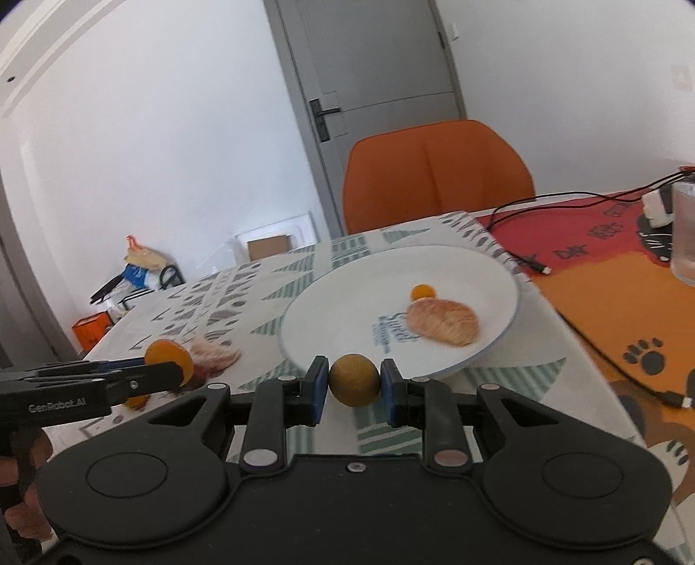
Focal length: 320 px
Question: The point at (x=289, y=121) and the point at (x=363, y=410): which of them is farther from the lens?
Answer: The point at (x=289, y=121).

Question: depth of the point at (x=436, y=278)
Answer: 322 millimetres.

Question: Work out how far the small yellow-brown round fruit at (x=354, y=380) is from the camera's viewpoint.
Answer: 121 millimetres.

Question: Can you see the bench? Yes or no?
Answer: No.

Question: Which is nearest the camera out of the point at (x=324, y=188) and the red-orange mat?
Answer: The red-orange mat.

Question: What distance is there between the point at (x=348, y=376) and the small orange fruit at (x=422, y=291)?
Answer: 191 millimetres.

